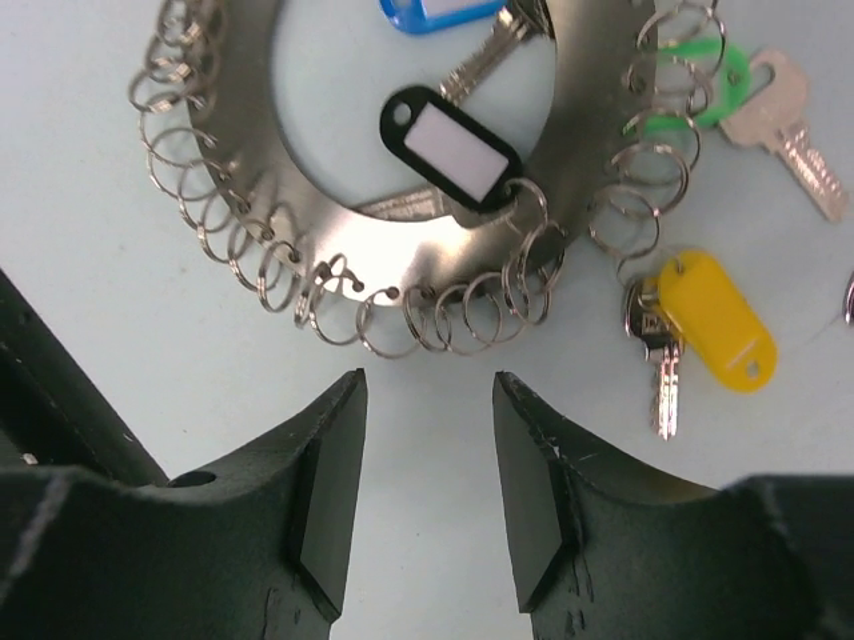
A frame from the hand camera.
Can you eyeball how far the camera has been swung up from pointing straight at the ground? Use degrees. 13°
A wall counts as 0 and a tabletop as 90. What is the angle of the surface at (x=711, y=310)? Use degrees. 82°
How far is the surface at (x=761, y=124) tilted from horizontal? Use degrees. 2°
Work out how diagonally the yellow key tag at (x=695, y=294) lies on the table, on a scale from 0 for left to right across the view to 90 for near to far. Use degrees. 51°
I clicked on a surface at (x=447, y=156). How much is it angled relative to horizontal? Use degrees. 3°
